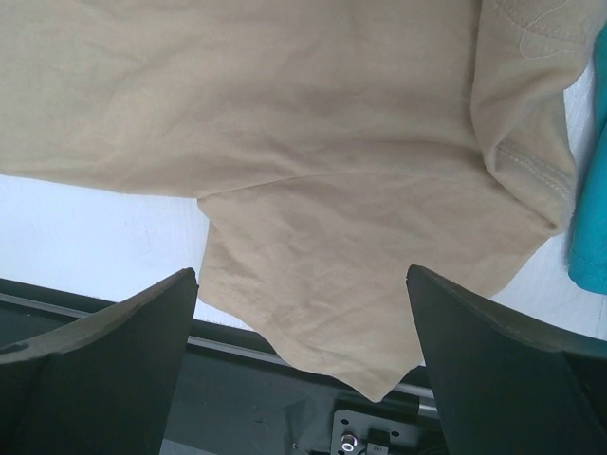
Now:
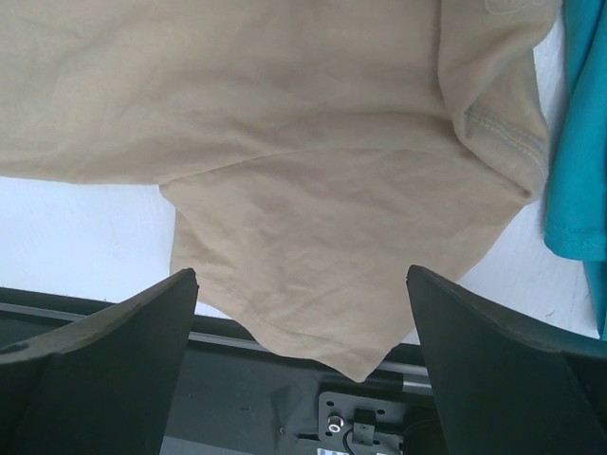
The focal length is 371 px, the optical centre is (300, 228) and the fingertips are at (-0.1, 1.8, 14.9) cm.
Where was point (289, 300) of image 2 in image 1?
[312, 315]
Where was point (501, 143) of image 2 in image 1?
[529, 177]
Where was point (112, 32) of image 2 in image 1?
[166, 57]
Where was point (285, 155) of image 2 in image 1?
[318, 177]
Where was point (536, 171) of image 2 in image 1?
[562, 204]
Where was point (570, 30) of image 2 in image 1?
[600, 74]
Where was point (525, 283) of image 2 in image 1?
[548, 313]
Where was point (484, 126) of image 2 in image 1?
[513, 160]
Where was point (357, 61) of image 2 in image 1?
[393, 93]
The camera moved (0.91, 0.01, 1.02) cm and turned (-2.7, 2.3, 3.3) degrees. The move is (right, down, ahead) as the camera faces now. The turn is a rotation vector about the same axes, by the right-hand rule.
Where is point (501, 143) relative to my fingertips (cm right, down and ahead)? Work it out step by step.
Same point in image 1: (529, 177)
Lens distortion: small
Corrected for the turn = (529, 177) rotated by (2.7, -2.3, -3.3) degrees = (507, 148)
Disparity in x = 507 − 501 = 6 px, too small to triangulate
Estimated depth ≈ 17.4 cm
Right of the camera ≈ 9.6 cm
Down from the camera ≈ -4.0 cm
From the fingertips = (right, down, depth) − fingertips = (9.6, -4.0, 17.4) − (-0.1, 1.8, 14.9) = (9.7, -5.8, 2.5) cm
Between the fingers? no
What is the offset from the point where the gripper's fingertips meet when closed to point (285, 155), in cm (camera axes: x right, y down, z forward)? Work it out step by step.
Same point in image 1: (318, 177)
Lens distortion: small
Corrected for the turn = (318, 177) rotated by (2.7, -2.3, -3.3) degrees = (300, 159)
Disparity in x = 300 − 285 = 15 px
Pixels from centre = 300 − 300 = 0 px
Depth = (focal length × move right − pixels from centre × move ahead) / disparity = (371 × 0.91 − 0 × 1.02) / 15 = (337.61 − 0) / 15 = 337.61 / 15 = 22.5 cm
Right of the camera = (x − centre x) × depth / focal length = (285 − 300) × 22.5 / 371 = -0.9 cm
Down from the camera = (y − centre y) × depth / focal length = (155 − 228) × 22.5 / 371 = -4.4 cm
From the fingertips = (right, down, depth) − fingertips = (-0.9, -4.4, 22.5) − (-0.1, 1.8, 14.9) = (-0.8, -6.2, 7.6) cm
Between the fingers? no
